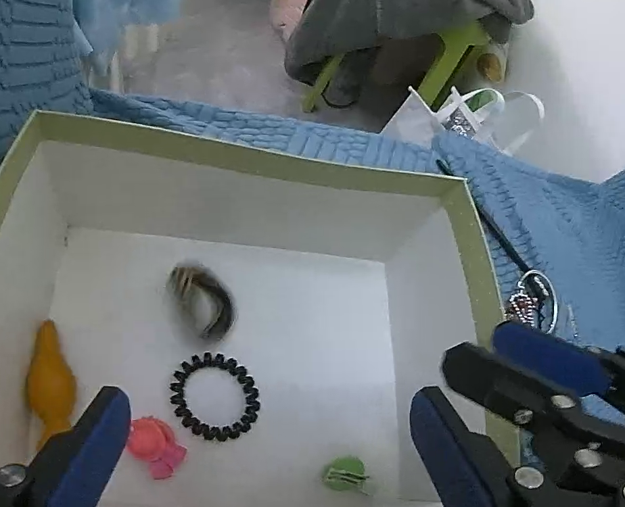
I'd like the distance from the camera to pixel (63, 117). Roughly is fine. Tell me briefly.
Estimated at 17 centimetres.
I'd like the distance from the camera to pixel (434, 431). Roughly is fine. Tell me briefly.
Estimated at 9 centimetres.
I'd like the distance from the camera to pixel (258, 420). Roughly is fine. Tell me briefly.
Estimated at 23 centimetres.
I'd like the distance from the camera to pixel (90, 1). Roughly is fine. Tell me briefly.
Estimated at 28 centimetres.
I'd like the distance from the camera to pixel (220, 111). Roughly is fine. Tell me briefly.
Estimated at 35 centimetres.
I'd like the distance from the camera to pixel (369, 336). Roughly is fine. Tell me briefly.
Estimated at 29 centimetres.
